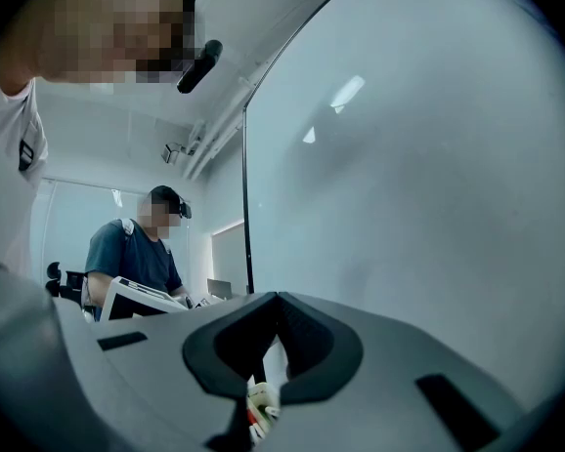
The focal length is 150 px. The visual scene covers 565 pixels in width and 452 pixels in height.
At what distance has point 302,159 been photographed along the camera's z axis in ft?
0.575

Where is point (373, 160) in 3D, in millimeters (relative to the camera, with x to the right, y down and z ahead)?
(75, -53, 105)

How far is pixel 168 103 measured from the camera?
60.32 inches

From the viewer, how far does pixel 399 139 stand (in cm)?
8.7

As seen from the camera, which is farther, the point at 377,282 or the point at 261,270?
the point at 261,270

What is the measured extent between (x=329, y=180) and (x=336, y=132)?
5.2cm

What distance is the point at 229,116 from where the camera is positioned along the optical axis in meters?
1.414

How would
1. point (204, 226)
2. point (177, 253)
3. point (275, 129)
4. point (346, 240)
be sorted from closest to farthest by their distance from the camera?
1. point (346, 240)
2. point (275, 129)
3. point (177, 253)
4. point (204, 226)

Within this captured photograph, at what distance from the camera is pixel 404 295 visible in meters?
0.084

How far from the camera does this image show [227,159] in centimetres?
207.3

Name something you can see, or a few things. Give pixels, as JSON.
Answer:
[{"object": "whiteboard", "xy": [429, 190]}]

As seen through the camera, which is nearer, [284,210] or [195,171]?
[284,210]

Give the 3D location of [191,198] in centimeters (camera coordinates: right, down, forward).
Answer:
(-167.8, -50.3, 241.7)

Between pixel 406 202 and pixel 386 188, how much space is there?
0.72 inches

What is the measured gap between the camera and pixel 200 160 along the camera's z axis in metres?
2.053

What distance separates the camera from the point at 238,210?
6.034ft

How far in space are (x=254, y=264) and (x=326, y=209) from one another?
184mm

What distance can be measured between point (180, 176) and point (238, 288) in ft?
7.279
